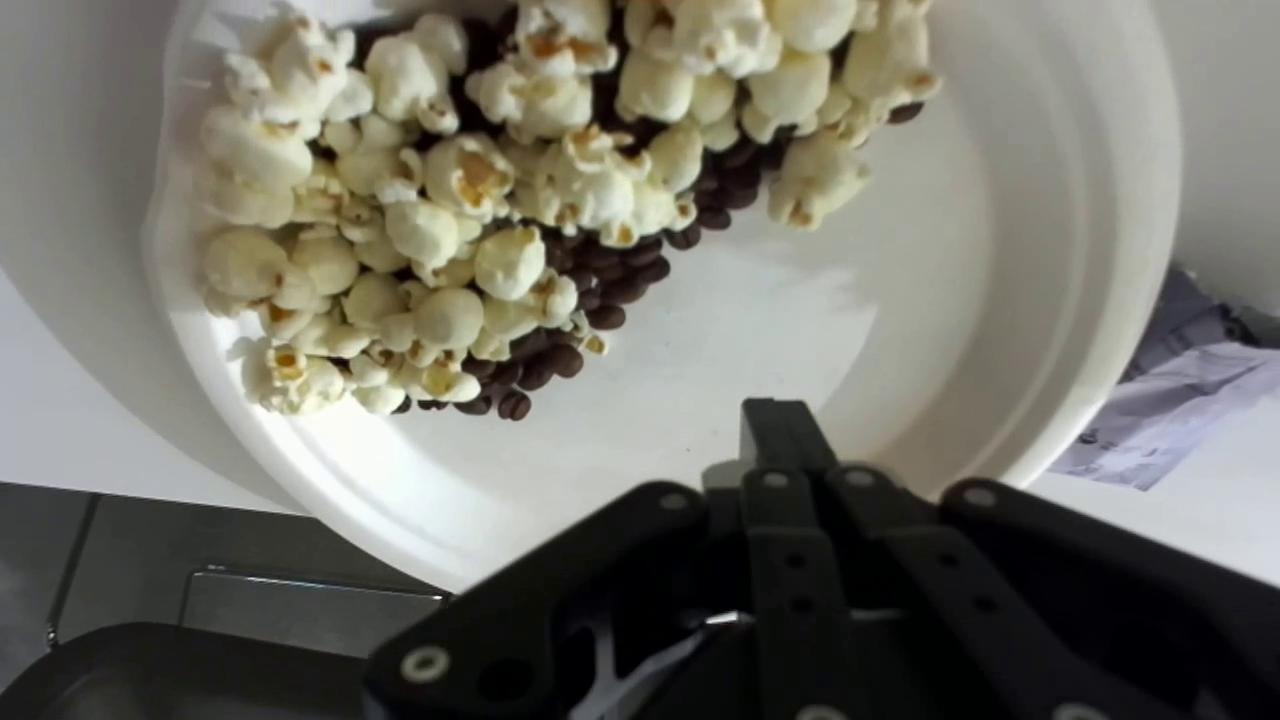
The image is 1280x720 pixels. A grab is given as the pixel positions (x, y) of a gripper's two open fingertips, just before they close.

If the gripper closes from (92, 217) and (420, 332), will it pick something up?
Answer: Yes

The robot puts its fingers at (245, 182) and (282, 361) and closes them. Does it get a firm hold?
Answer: No

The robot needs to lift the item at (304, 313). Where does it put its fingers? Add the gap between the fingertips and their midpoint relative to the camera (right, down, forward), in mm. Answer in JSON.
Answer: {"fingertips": [[135, 233], [384, 326]], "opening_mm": 49, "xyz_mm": [-78, -17, 152]}

